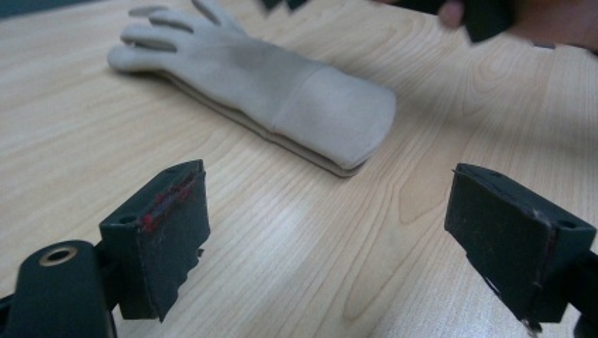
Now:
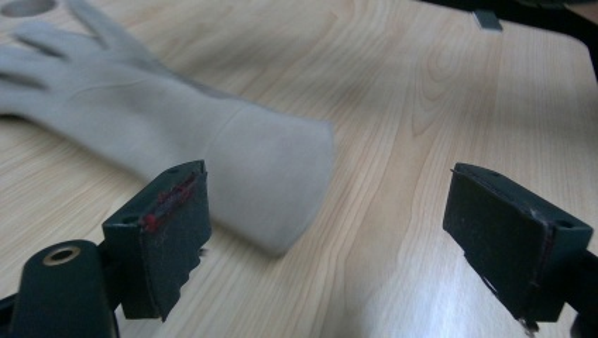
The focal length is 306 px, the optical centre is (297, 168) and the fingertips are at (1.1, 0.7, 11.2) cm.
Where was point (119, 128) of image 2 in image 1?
[227, 76]
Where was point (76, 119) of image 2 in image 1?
[197, 68]
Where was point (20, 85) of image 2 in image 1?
[155, 50]
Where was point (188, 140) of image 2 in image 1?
[280, 84]
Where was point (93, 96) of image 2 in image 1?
[209, 53]
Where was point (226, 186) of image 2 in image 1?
[309, 116]
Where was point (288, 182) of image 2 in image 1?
[357, 118]
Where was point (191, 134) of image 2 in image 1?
[282, 80]
